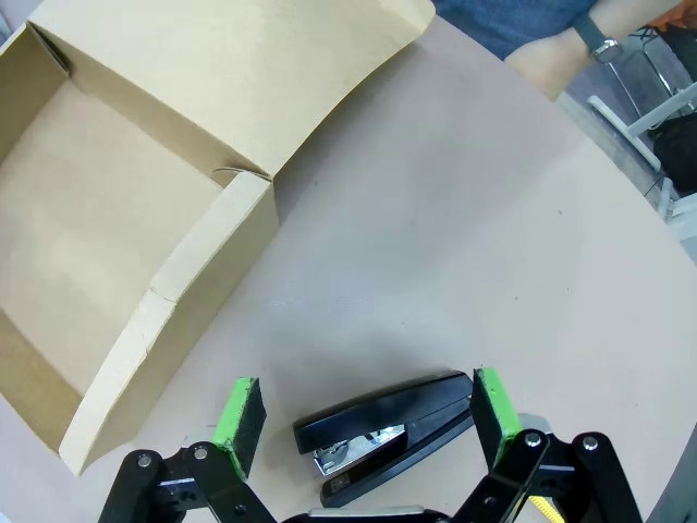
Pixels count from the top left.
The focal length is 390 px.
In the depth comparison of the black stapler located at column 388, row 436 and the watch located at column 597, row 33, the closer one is the black stapler.
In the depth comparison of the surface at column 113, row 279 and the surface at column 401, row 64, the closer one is the surface at column 113, row 279.
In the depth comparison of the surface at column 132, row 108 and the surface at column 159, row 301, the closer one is the surface at column 159, row 301.
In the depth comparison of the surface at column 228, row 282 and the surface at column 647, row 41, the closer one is the surface at column 228, row 282.
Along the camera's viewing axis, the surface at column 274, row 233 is 25.9 centimetres out.
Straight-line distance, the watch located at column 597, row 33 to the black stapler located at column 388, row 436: 41.7 centimetres.
